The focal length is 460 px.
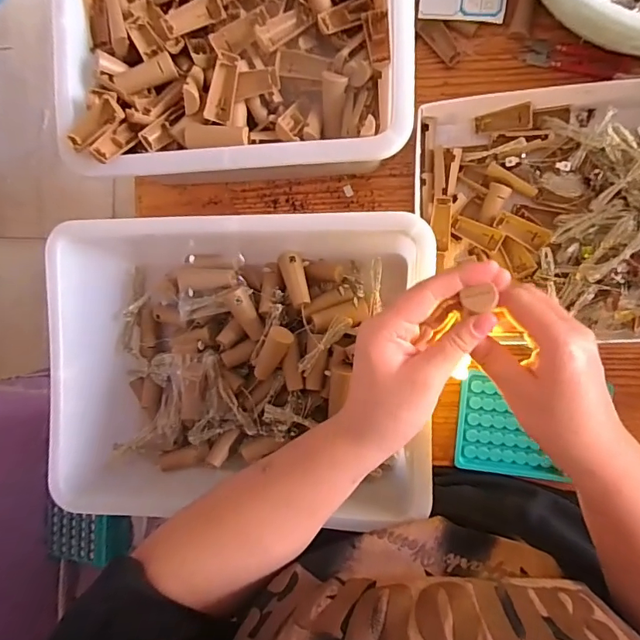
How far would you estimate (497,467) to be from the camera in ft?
1.378

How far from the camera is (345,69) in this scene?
0.370 meters

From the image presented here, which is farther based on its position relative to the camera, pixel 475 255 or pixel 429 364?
pixel 475 255

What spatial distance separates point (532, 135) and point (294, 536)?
0.397 m

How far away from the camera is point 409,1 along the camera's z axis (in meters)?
0.348

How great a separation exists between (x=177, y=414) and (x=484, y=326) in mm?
304

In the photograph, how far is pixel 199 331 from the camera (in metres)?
0.442

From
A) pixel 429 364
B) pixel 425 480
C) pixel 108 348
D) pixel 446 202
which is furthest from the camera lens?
pixel 108 348

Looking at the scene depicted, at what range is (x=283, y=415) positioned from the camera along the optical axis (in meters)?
0.410

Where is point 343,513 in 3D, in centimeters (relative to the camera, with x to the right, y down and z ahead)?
(2.0, 16.0, 37.0)

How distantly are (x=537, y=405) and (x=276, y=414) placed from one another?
0.221 meters

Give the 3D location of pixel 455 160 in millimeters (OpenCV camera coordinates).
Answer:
(123, -144, 415)

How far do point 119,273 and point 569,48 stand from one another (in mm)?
474

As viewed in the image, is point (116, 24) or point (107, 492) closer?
point (116, 24)

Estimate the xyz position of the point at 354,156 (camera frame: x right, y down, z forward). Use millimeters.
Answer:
(27, -125, 358)

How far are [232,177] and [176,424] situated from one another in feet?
0.840

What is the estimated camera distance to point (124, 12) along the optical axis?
39.5 centimetres

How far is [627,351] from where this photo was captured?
0.413 metres

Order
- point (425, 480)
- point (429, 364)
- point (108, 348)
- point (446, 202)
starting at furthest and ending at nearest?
point (108, 348) > point (446, 202) > point (425, 480) > point (429, 364)

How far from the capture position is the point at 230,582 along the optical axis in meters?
0.307

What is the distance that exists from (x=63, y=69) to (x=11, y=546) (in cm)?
51.6

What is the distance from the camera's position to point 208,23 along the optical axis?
0.405 metres

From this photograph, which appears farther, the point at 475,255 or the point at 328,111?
the point at 475,255
